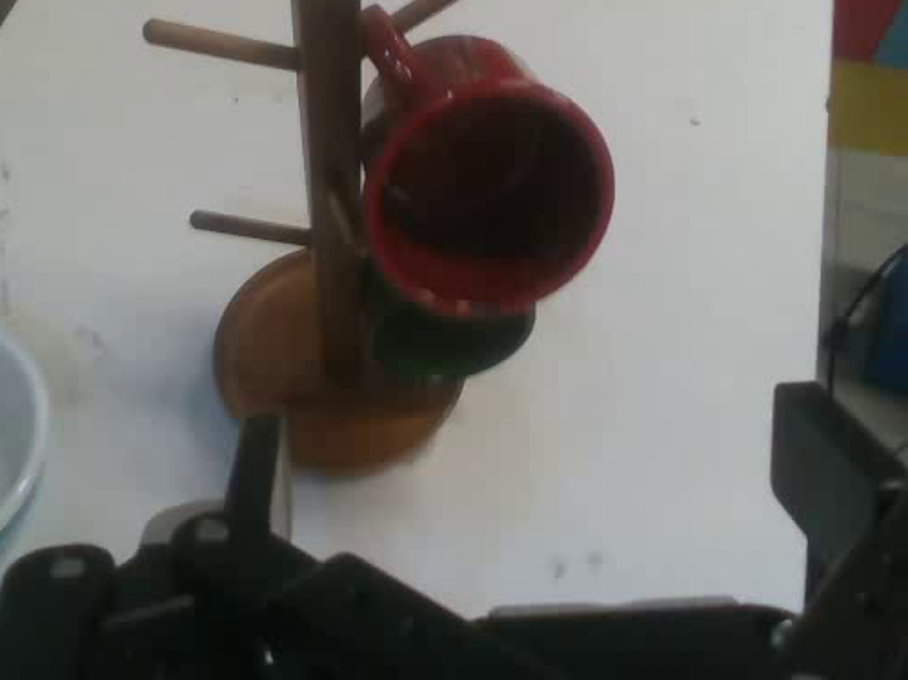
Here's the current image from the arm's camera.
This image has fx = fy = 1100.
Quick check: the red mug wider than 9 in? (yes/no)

no

